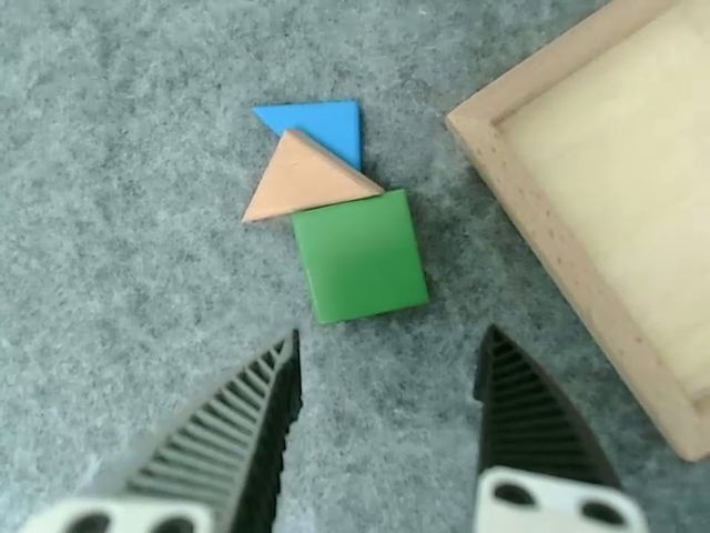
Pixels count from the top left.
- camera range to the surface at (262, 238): 15 cm
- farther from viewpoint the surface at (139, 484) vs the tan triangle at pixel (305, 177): the tan triangle at pixel (305, 177)
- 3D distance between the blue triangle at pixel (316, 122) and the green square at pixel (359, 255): 4 cm
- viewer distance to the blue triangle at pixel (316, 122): 14 cm
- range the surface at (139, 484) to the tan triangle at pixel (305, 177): 9 cm
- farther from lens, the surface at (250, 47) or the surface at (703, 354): the surface at (250, 47)
